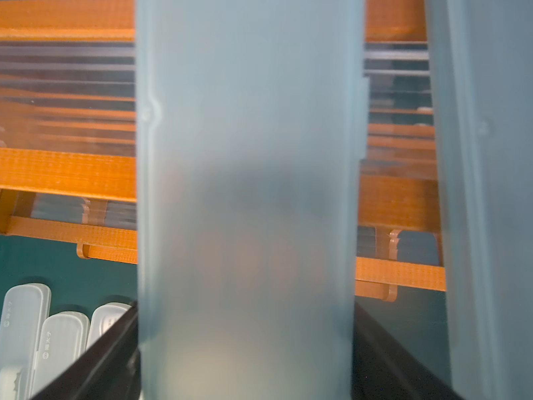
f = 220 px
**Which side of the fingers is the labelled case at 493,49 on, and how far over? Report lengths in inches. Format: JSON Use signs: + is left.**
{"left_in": -3.4}

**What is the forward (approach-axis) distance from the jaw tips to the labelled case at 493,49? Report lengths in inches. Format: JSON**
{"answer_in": 1.3}

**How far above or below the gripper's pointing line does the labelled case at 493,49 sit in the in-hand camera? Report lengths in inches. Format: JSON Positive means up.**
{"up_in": 3.8}

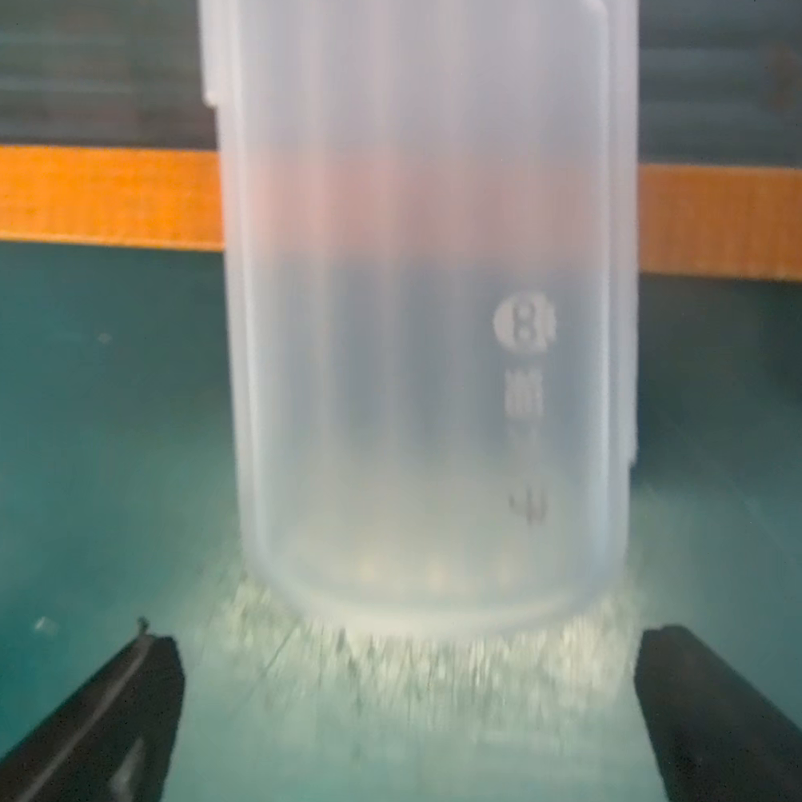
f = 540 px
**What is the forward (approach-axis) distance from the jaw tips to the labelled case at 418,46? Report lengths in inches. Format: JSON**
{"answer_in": 1.9}

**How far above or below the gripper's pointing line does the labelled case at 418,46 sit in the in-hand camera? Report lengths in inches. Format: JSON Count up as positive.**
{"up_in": 3.7}

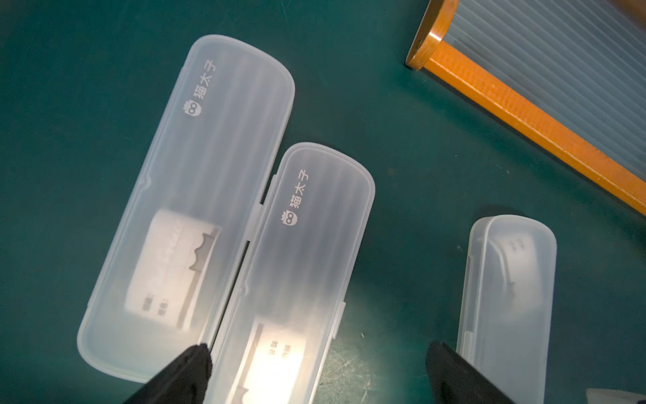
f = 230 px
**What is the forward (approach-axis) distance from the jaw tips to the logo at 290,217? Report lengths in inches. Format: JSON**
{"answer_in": 3.1}

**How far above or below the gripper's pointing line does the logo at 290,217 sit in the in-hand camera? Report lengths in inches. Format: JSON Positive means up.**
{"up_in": 0.5}

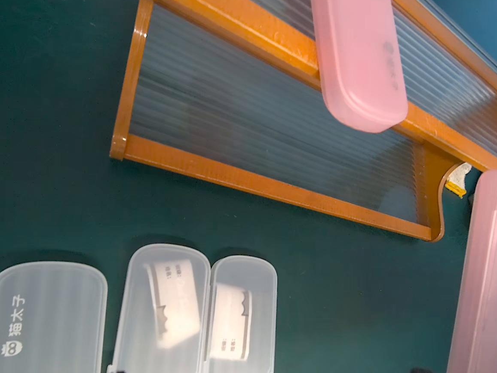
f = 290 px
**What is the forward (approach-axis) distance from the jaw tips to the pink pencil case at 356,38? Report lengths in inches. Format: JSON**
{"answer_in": 6.2}

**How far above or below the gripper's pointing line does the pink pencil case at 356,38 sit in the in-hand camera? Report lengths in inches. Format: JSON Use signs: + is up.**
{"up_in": 3.7}

